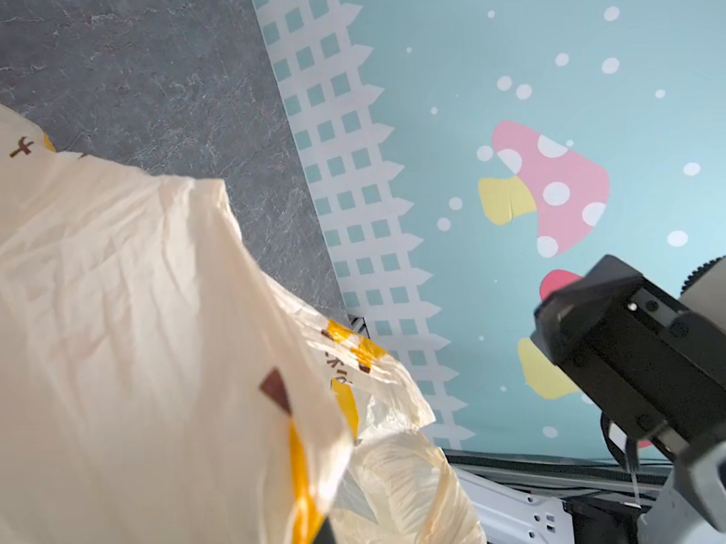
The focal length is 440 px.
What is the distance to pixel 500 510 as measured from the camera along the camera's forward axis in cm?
56.6

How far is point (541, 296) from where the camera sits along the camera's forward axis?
74.7 cm

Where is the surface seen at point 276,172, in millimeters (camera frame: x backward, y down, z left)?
(-675, -149, 138)

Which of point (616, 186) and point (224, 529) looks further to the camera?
point (616, 186)

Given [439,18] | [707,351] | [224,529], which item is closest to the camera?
[224,529]

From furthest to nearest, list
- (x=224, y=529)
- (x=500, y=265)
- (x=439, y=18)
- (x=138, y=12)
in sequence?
(x=500, y=265), (x=439, y=18), (x=138, y=12), (x=224, y=529)

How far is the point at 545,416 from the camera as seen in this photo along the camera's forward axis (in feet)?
2.702

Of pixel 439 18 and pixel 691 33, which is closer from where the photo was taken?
pixel 691 33

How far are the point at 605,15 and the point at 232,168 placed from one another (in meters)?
0.497

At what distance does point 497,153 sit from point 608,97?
0.140 meters

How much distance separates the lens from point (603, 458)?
2.677ft

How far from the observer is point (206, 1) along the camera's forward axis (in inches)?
22.27

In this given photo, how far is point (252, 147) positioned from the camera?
625 millimetres

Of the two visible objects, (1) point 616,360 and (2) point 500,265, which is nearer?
(1) point 616,360

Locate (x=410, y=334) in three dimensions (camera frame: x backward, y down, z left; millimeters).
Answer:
(-854, 105, -79)

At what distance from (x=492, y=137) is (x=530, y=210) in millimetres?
114

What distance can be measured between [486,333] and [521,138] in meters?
0.303

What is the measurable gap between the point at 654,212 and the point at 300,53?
555mm

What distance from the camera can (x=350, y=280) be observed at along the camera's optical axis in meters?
0.855

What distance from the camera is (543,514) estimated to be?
56.8 cm

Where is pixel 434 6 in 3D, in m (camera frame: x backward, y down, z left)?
(-0.638, -0.356, -0.098)

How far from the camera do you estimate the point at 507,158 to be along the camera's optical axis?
68.6 centimetres

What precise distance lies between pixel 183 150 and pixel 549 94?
0.491 meters
